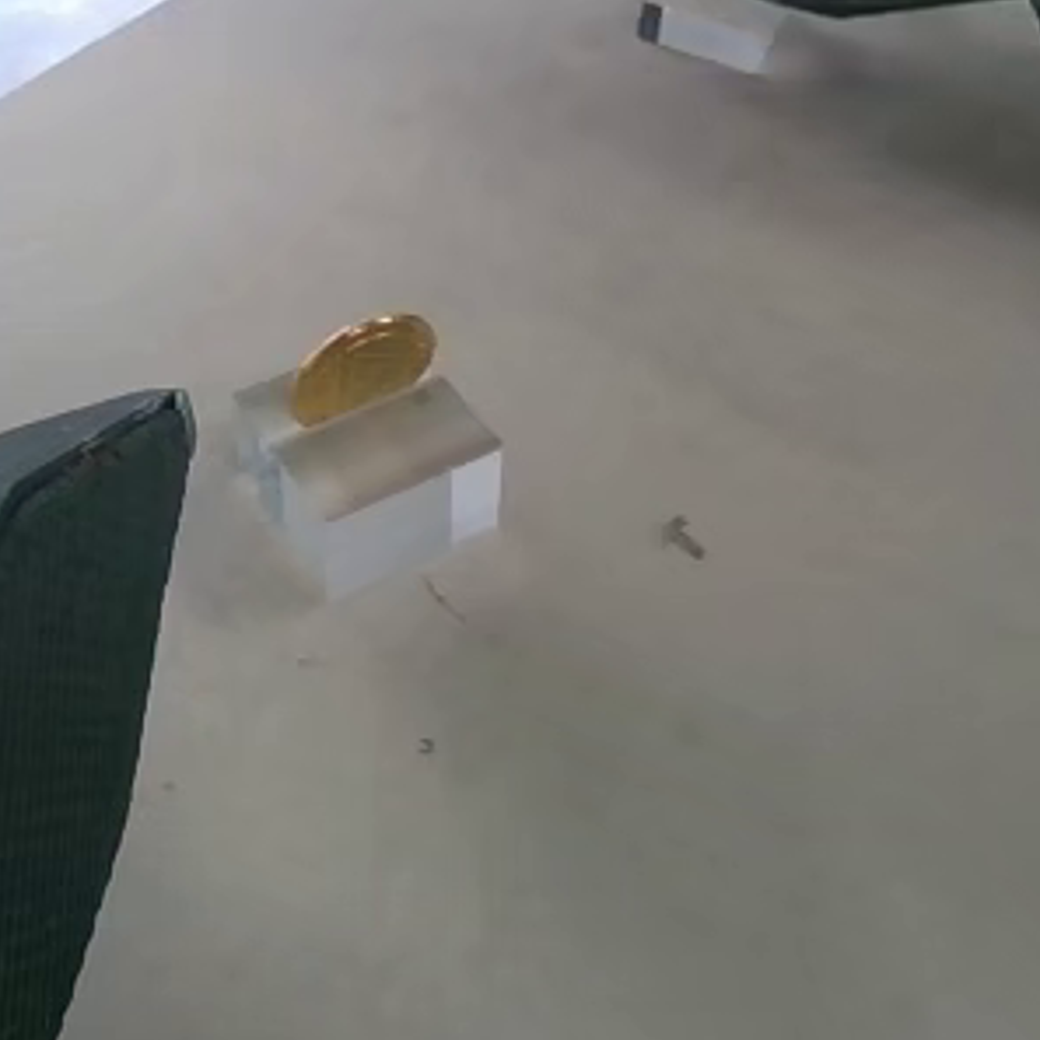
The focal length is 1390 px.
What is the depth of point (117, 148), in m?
0.271
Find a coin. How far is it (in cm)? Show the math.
Location: (365, 362)
Edges: (291, 393), (436, 333)
Size in the image = sqrt((436 - 291)^2 + (393 - 333)^2) = 157 px
Actual size ≈ 2.2 cm
Depth = focal length * actual size / size in the image = 1390 * 2.2 / 157 = 19.5 cm
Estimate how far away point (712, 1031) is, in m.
0.150
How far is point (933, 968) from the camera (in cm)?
15.4
